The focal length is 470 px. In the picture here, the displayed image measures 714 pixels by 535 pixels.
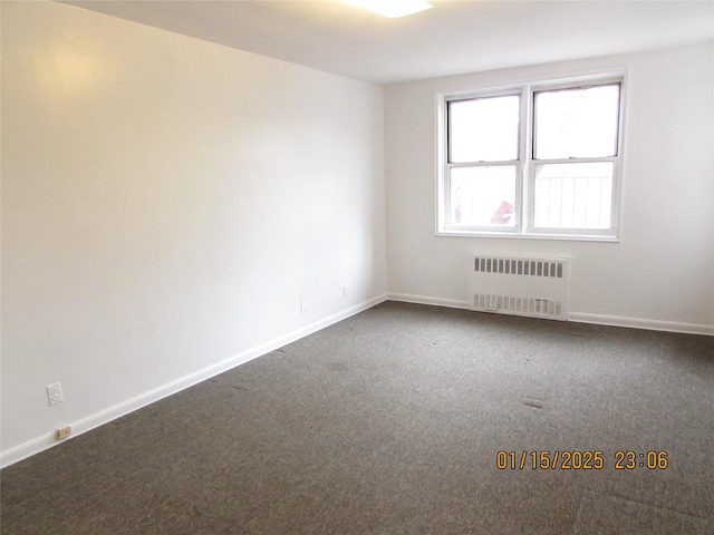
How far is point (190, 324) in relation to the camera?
3.39 meters

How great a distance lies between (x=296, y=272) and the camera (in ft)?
14.1

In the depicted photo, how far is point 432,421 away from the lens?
279 cm

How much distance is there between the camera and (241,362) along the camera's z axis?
3.78 meters

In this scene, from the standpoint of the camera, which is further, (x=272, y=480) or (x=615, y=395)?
(x=615, y=395)

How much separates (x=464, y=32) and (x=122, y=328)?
9.99 feet

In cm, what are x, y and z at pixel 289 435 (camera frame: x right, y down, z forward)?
(-39, 96, 269)

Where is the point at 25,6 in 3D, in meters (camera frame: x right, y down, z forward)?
(-1.69, -1.33, 2.40)

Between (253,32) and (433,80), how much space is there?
2.38 metres

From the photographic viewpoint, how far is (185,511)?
6.86 ft

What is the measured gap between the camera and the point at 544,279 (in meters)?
4.68

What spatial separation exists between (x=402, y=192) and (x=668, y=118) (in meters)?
2.59

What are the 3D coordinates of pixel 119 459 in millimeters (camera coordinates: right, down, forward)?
(-1256, 1020, 2498)

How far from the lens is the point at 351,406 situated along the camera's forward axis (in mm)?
3018

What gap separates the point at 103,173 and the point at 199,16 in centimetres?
110

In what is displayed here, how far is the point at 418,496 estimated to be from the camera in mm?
2145

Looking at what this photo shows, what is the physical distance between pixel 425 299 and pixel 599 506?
3505 mm

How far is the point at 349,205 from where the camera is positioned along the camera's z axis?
496cm

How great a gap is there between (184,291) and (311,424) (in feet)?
4.33

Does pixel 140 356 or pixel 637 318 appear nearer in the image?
pixel 140 356

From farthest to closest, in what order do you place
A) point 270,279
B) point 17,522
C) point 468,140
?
point 468,140 → point 270,279 → point 17,522

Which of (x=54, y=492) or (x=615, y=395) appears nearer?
(x=54, y=492)

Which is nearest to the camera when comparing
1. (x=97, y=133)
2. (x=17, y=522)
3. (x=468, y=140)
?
(x=17, y=522)
